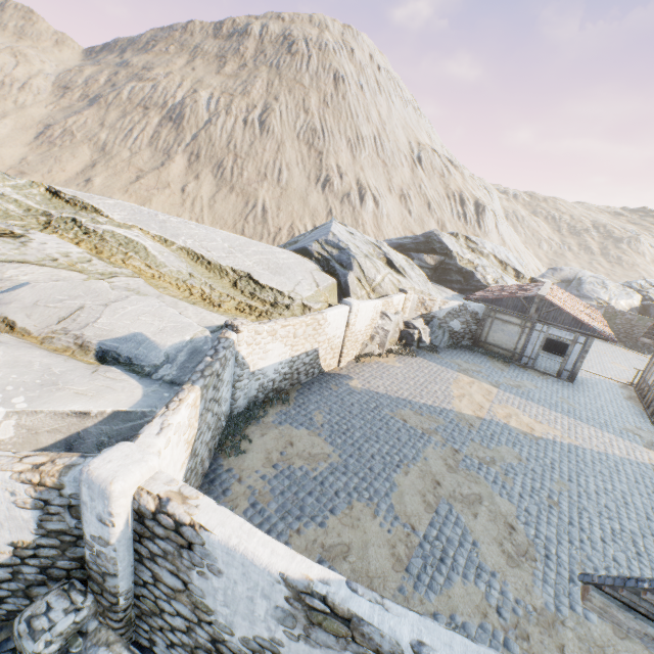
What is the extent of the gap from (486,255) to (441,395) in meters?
25.4

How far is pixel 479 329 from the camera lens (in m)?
21.7

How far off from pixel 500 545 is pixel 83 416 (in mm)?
9554

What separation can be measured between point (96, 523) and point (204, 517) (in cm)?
151

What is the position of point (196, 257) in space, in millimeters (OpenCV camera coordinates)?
(-5575, -2995, 13992)

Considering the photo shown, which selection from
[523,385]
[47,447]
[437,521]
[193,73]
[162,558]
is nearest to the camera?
[162,558]

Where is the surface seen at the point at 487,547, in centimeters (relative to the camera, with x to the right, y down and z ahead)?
(387, 530, 787)

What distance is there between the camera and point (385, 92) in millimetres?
70812

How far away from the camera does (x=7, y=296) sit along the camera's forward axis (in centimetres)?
706

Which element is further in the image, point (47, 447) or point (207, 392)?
point (207, 392)

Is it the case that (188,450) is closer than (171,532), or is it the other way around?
(171,532)

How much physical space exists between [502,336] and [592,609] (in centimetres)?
1953

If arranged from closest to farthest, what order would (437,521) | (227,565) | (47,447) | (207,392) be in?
(227,565), (47,447), (207,392), (437,521)

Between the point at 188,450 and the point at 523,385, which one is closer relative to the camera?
the point at 188,450

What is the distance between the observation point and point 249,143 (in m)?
50.9

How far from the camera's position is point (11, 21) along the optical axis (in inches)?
2847

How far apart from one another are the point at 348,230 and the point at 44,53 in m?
88.1

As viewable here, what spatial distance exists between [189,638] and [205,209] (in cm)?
4524

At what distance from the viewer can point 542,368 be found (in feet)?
68.3

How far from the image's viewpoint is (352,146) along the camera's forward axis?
2217 inches

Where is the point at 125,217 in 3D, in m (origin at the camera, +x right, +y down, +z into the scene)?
(-8.07, -4.39, 13.08)

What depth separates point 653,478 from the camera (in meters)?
11.7

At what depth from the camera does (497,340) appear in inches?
834
